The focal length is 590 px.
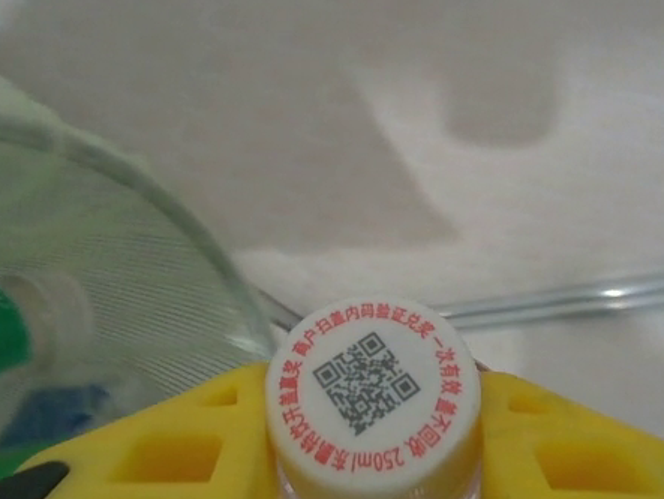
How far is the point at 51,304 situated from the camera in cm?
23.4

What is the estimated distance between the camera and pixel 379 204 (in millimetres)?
573

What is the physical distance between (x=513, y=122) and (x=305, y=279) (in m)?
0.38

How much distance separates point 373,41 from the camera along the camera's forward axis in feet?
1.25

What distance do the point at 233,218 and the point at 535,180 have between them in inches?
12.11

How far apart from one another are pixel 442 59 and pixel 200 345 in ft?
0.83

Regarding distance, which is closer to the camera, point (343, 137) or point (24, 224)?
point (24, 224)

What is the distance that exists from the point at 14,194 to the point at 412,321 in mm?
160

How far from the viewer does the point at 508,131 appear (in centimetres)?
45.3

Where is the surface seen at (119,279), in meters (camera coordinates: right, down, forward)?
(-0.086, 0.012, 0.246)

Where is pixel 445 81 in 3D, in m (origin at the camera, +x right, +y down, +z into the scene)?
(0.082, -0.120, 0.411)

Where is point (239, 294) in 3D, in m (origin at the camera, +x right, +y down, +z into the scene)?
(-0.038, 0.019, 0.250)

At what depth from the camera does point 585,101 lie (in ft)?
1.35

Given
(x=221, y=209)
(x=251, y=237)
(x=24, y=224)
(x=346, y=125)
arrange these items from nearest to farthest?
(x=24, y=224) → (x=346, y=125) → (x=221, y=209) → (x=251, y=237)

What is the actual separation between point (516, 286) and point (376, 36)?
1.480 ft

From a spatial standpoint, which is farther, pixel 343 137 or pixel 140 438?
pixel 343 137

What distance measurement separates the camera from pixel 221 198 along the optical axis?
589mm

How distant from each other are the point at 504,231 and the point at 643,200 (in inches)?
5.43

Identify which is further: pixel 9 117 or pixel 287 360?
pixel 9 117

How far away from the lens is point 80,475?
0.216ft

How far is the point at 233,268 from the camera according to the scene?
0.798ft

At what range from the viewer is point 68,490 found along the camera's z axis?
6.3 cm

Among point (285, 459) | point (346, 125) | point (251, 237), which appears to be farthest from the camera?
point (251, 237)
